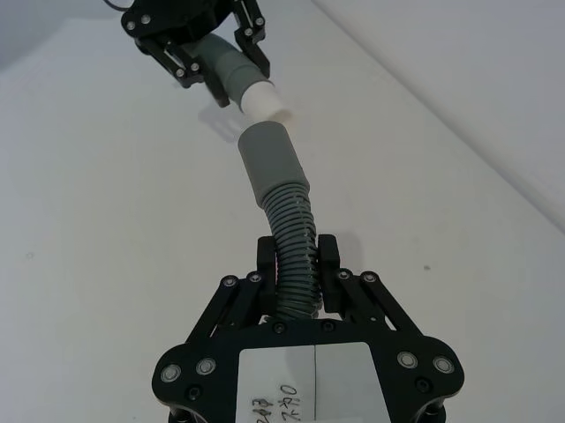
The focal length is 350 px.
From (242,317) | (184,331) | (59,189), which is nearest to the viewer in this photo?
(242,317)

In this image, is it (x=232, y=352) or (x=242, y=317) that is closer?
(x=232, y=352)

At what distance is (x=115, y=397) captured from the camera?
9.12 inches

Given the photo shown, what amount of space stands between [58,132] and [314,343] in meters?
0.391

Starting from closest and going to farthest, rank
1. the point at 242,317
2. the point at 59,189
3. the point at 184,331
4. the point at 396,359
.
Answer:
1. the point at 396,359
2. the point at 242,317
3. the point at 184,331
4. the point at 59,189

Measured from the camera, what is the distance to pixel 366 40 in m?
0.494

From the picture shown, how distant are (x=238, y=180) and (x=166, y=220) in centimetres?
7.9

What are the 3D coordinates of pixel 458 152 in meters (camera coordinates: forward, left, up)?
(0.378, -0.191, 0.065)

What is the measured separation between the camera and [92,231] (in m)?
0.307

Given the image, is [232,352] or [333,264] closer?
[232,352]

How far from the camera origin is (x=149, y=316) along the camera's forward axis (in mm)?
265

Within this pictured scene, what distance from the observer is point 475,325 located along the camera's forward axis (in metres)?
0.271

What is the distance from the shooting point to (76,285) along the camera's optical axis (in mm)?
277

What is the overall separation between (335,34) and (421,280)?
1.277 ft

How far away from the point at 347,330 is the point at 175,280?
7.93 inches

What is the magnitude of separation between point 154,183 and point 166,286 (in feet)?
0.367

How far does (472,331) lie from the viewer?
26.8 centimetres

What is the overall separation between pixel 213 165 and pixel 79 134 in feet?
0.512

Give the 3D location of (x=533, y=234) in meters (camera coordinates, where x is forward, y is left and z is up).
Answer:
(0.319, -0.232, -0.022)

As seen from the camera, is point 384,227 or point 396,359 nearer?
point 396,359

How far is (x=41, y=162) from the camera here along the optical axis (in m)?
0.351

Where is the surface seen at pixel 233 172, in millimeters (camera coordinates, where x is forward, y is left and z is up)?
(351, 51, 40)

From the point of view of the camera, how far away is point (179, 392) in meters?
0.097
